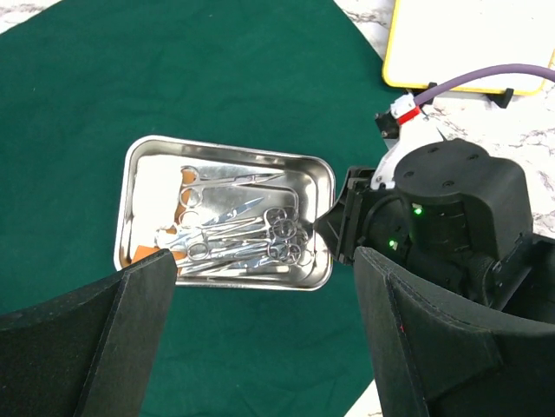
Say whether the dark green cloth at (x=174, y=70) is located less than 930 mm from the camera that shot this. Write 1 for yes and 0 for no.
1
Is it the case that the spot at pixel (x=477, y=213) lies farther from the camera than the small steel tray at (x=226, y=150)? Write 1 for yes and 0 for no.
0
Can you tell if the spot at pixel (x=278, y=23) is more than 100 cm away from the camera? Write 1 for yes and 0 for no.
0
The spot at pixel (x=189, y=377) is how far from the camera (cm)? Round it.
39 cm
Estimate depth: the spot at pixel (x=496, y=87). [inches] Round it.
21 in
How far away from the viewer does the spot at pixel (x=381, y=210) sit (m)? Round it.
0.32 m
